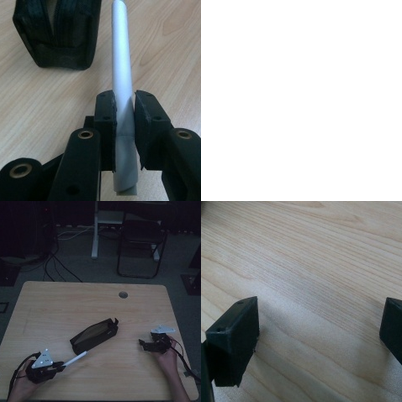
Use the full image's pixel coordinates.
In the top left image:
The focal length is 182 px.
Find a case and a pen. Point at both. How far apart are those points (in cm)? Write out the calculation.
Case: pixel (58, 33), depth ~ 14.2 cm
Pen: pixel (121, 63), depth ~ 12.1 cm
Gap across the image ~ 5.6 cm
Depth gap = 14.2 - 12.1 = 2.1 cm
Distance = sqrt(gap across the image**2 + depth gap**2) = sqrt(5.6**2 + 2.1**2) = 6.0 cm
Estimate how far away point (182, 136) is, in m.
0.074
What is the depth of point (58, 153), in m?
0.141
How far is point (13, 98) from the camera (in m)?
0.164
